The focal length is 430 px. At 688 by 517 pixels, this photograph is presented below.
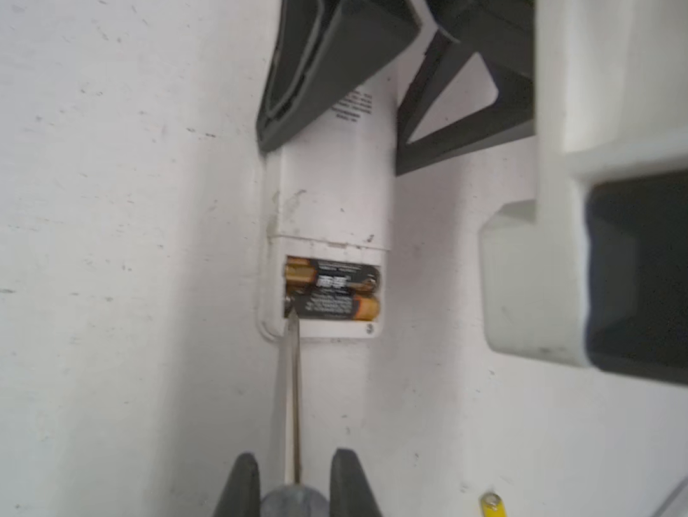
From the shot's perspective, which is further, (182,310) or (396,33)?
(182,310)

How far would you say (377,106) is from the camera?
17.3cm

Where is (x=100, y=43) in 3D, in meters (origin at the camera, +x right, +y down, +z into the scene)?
(-0.083, -0.069, 0.131)

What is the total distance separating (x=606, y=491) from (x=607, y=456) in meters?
0.021

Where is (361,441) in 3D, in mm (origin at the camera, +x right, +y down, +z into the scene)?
(6, 73, 192)

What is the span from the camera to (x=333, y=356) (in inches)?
7.29

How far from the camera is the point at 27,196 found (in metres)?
0.116

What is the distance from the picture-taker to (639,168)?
0.248 feet

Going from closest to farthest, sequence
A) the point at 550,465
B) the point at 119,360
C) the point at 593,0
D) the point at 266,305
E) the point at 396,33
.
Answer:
the point at 593,0 → the point at 396,33 → the point at 119,360 → the point at 266,305 → the point at 550,465

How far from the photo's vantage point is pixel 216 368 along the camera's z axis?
0.501 feet

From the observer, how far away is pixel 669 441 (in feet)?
1.243

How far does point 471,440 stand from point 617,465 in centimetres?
15.3

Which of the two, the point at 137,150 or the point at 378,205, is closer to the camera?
the point at 137,150

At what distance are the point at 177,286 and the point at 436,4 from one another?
11.3 cm

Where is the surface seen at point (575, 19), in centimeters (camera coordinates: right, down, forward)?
(4.0, -4.0, 8.0)

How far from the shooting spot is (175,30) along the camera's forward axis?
14.8cm

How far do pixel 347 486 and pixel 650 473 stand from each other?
1.198 ft

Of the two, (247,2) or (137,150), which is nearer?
(137,150)

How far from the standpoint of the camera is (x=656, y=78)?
8.3cm

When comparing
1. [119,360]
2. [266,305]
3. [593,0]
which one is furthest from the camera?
[266,305]

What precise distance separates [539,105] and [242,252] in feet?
0.361

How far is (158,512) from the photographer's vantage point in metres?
0.138

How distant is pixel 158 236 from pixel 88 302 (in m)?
0.030
